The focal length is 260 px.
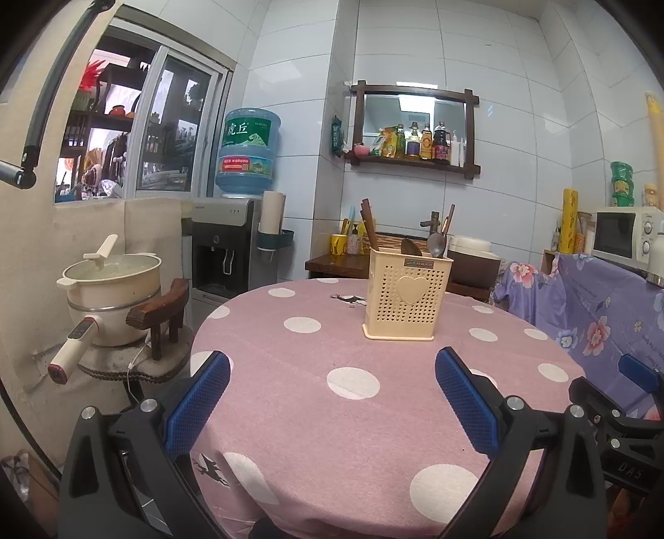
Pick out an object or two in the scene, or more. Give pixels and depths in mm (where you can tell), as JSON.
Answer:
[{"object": "cream pot", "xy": [112, 299]}, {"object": "water dispenser", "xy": [226, 257]}, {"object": "small wooden chair", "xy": [160, 315], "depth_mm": 421}, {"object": "round table", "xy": [316, 415], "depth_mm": 246}, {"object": "cream utensil basket", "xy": [408, 301], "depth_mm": 421}]

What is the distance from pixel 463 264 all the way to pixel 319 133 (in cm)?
83.6

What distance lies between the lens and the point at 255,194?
102.6 cm

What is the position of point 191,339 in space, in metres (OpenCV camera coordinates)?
(-0.362, 0.157, 0.571)

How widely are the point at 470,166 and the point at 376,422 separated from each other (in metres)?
1.37

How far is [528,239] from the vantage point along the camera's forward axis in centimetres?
115.5

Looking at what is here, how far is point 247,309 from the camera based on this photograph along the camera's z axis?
0.52m

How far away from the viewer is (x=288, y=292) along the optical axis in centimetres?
64.9

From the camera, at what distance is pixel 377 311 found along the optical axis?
428 millimetres

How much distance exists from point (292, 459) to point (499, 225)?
1495mm

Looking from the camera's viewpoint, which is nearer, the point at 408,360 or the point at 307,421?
the point at 307,421

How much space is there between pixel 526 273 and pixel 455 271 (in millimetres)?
318

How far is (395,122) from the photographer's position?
4.154ft

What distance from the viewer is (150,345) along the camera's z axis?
1.475ft

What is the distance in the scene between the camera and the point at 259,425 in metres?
0.22

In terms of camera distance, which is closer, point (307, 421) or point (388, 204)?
point (307, 421)

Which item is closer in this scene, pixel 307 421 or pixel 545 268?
pixel 307 421

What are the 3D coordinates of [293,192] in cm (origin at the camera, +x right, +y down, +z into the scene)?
(-18.2, -39.6, 112.0)
